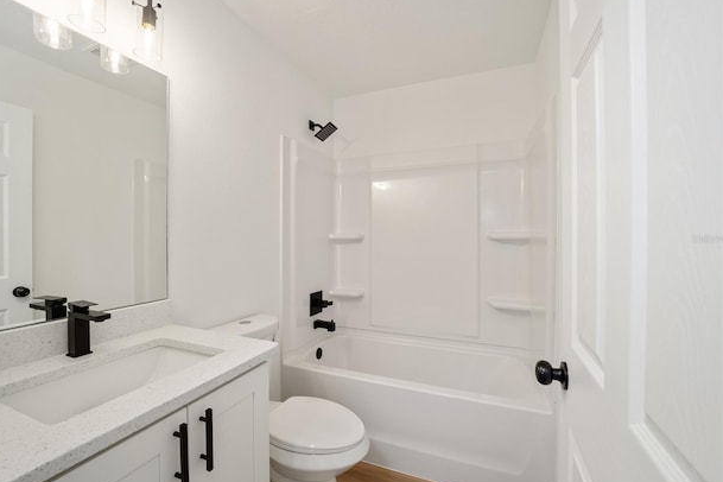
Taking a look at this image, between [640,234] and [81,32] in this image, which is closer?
[640,234]

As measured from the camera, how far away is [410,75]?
7.51 ft

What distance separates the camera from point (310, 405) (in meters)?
1.53

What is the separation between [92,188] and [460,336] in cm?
226

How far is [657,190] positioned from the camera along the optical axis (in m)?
0.39

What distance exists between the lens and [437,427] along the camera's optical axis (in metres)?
1.64

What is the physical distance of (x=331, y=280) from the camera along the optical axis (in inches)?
103

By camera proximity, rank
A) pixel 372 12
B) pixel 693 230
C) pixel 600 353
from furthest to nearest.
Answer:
1. pixel 372 12
2. pixel 600 353
3. pixel 693 230

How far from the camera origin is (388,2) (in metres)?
1.56

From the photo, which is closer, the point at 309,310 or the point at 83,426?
the point at 83,426

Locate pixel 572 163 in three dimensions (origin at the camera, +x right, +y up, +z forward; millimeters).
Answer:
(505, 187, 746)

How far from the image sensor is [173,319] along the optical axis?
52.0 inches

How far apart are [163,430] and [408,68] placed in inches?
93.5

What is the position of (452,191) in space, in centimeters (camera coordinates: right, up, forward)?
(69, 37, 233)

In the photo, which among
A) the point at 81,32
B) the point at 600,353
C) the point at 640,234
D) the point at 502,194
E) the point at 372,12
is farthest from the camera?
the point at 502,194

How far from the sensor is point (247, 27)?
5.73ft

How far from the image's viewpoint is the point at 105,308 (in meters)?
1.08

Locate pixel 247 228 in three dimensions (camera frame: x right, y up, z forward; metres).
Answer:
(-0.65, 0.07, 1.74)

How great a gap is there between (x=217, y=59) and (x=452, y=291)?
208 centimetres

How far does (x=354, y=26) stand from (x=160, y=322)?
1819 mm

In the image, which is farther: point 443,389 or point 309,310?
point 309,310

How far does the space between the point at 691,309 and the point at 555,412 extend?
57.1 inches

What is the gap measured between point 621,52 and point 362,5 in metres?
1.50
